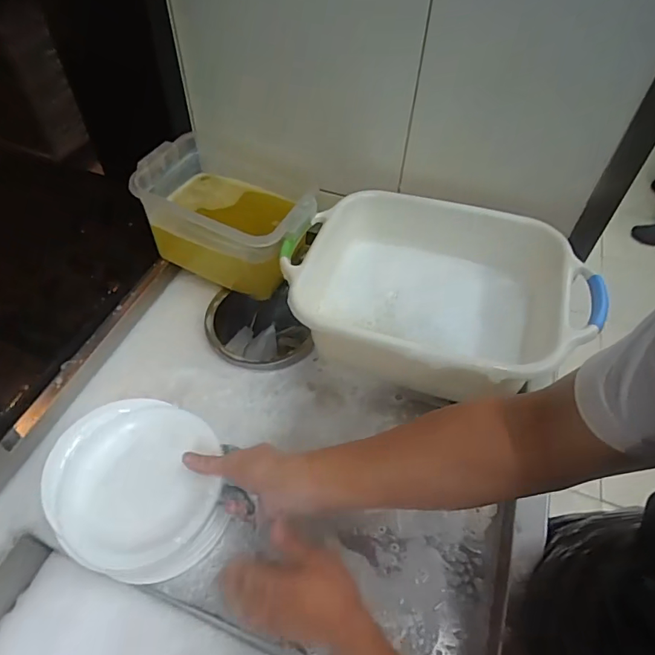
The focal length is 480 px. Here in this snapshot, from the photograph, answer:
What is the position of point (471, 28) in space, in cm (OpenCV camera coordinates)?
(22.9, -47.7, 76.0)

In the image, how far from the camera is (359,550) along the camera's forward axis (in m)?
0.60

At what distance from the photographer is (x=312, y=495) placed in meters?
0.50

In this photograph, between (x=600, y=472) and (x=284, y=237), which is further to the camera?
(x=284, y=237)

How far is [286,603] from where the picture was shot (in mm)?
470

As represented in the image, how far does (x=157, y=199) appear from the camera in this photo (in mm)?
720

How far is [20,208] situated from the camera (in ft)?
2.84

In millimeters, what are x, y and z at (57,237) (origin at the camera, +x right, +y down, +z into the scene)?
(-491, -163, 865)

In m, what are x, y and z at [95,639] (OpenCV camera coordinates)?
(-0.289, 0.389, 0.593)

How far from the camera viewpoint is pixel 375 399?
72.3 centimetres

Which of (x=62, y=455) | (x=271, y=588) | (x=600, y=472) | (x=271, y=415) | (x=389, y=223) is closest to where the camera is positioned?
(x=600, y=472)

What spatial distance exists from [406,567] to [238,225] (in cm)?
59.9

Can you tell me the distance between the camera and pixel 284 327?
3.351 feet

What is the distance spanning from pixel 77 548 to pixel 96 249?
553 millimetres

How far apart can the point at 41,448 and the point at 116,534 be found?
0.21m

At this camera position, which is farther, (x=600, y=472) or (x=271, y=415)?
(x=271, y=415)

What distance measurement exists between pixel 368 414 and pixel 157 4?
65.1 centimetres

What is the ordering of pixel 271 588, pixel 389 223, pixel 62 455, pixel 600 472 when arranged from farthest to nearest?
1. pixel 389 223
2. pixel 62 455
3. pixel 271 588
4. pixel 600 472

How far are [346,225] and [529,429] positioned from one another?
46.9 cm

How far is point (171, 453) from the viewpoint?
0.59m

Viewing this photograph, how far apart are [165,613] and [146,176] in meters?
0.63

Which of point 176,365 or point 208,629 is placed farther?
point 176,365

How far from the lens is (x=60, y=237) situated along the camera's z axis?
0.86 m
